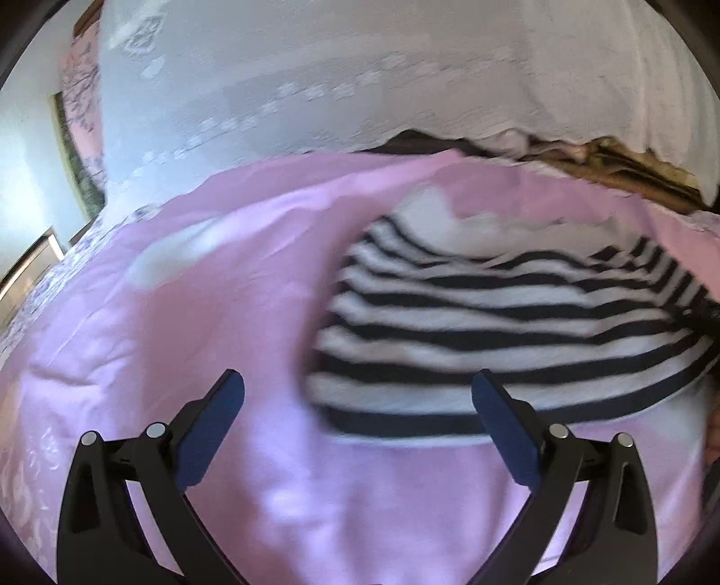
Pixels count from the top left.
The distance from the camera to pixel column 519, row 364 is 13.5 centimeters.
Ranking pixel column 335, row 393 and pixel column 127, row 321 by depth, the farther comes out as pixel column 127, row 321.
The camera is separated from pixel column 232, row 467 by 13.0 centimeters.
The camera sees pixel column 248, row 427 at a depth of 14.6 centimeters.
